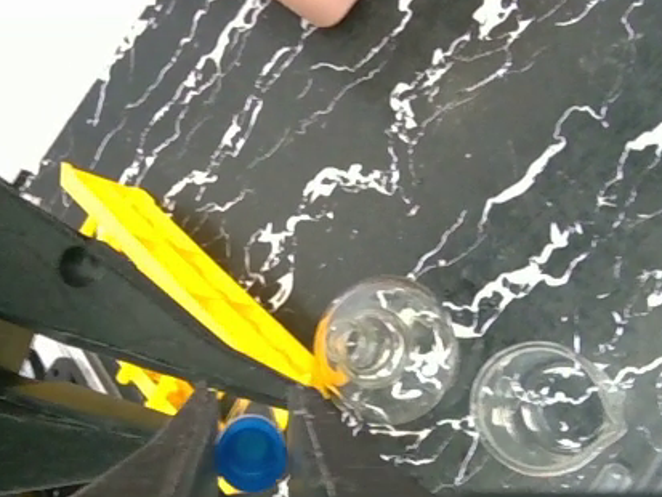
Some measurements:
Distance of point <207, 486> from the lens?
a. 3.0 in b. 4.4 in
b
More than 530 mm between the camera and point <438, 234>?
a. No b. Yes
a
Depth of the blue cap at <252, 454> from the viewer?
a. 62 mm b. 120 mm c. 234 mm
b
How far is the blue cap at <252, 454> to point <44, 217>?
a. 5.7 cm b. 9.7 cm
a
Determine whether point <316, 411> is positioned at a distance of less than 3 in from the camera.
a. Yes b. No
b
